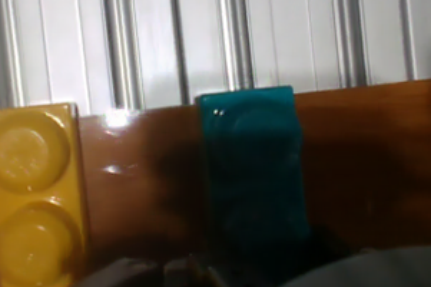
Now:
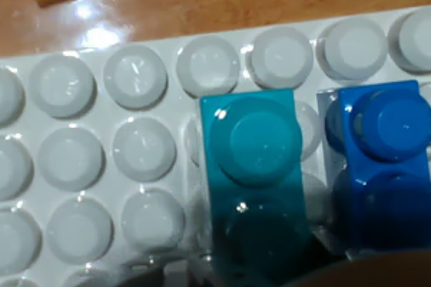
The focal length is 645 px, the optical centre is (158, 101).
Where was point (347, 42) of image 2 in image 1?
out of view
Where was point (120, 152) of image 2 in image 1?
out of view
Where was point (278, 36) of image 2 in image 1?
out of view
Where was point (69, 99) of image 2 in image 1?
out of view
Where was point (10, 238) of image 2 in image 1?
out of view
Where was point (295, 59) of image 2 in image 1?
out of view
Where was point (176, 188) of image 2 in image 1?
out of view
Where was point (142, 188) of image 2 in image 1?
out of view
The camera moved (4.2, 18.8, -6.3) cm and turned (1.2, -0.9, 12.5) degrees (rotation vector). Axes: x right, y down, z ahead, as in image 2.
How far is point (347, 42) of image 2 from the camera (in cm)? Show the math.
In image 1: out of view, so can't triangulate
Depth ≈ 27.4 cm
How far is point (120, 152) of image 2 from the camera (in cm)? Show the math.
In image 1: out of view, so can't triangulate
Depth ≈ 27.8 cm
